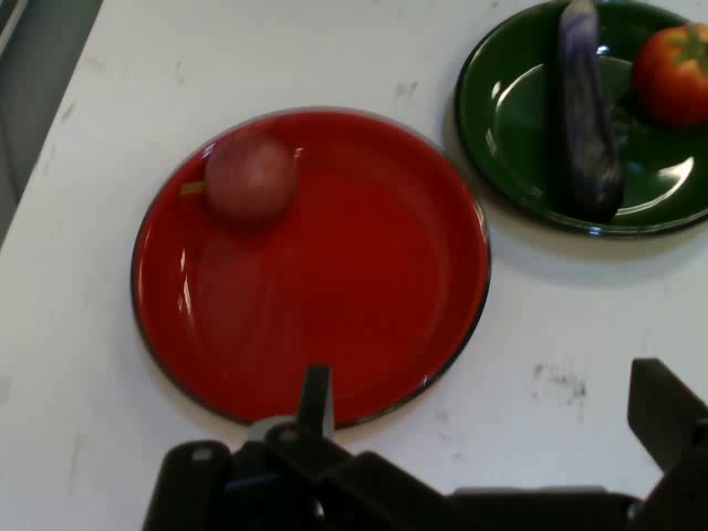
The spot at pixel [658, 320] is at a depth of forty-six centimetres.
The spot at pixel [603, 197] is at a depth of forty-seven centimetres.
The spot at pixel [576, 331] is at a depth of forty-six centimetres.
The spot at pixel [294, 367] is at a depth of forty-five centimetres.
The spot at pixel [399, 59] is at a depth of fifty-eight centimetres.
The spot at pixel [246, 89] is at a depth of fifty-eight centimetres.
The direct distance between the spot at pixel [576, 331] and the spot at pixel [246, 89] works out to thirty-four centimetres.
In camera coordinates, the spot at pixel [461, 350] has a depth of forty-three centimetres.
